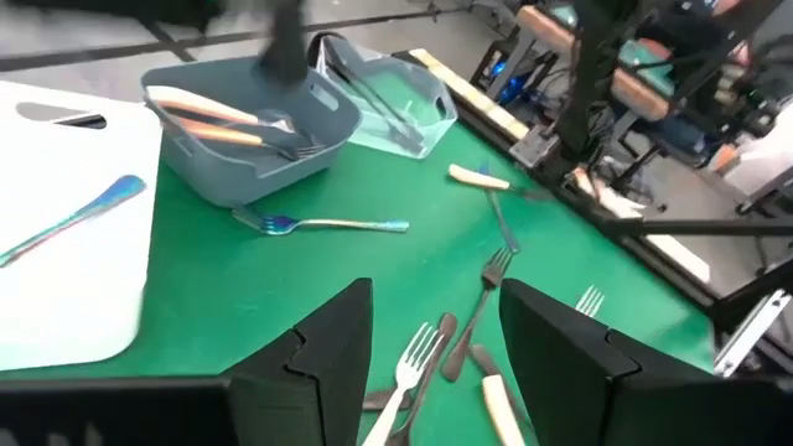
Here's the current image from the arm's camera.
- Toward the blue-handled fork @ (128, 186): must the iridescent blue fork @ (276, 224) shift left or right in the frame? Return JSON.
- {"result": "left"}
- If the camera-carrying gripper advances 0.4 metres, do the fingertips stop short of the point even with the iridescent blue fork @ (276, 224)? Return JSON.
- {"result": false}
